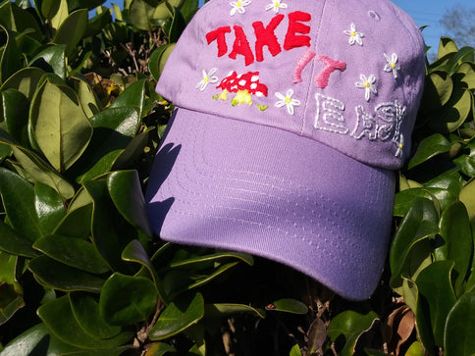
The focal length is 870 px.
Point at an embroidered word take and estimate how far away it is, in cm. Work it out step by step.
Position in the image: (262, 37)
Opposite edges: (207, 43), (309, 28)
Size in the image = sqrt((309 - 207)^2 + (43 - 28)^2) = 103 px
Physical size: about 7.5 cm
Distance = focal length * physical size / size in the image = 870 * 7.5 / 103 = 63.3 cm
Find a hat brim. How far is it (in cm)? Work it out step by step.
Position in the image: (272, 198)
Opposite edges: (156, 159), (388, 239)
Size in the image = sqrt((388 - 156)^2 + (239 - 159)^2) = 245 px
Physical size: about 16.1 cm
Distance = focal length * physical size / size in the image = 870 * 16.1 / 245 = 57.2 cm
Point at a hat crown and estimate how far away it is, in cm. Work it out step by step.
Position in the image: (305, 63)
Opposite edges: (180, 39), (421, 88)
Size in the image = sqrt((421 - 180)^2 + (88 - 39)^2) = 246 px
Physical size: about 17.9 cm
Distance = focal length * physical size / size in the image = 870 * 17.9 / 246 = 63.3 cm
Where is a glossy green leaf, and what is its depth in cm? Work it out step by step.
Position in the image: (455, 240)
Opposite edges: (453, 203), (457, 287)
Size in the image = sqrt((457 - 453)^2 + (287 - 203)^2) = 84 px
Physical size: about 5.2 cm
Distance = focal length * physical size / size in the image = 870 * 5.2 / 84 = 53.9 cm
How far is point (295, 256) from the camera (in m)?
0.54
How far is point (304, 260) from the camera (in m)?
0.54
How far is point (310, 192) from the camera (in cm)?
57.2
